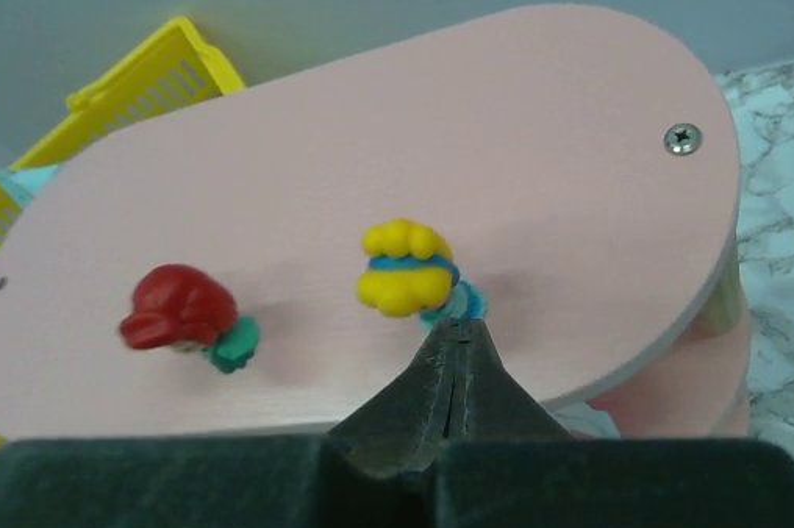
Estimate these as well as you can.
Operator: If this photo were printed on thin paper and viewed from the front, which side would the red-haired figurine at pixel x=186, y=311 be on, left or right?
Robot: left
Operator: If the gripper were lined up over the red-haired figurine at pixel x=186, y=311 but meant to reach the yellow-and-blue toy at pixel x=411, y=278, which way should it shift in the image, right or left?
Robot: right
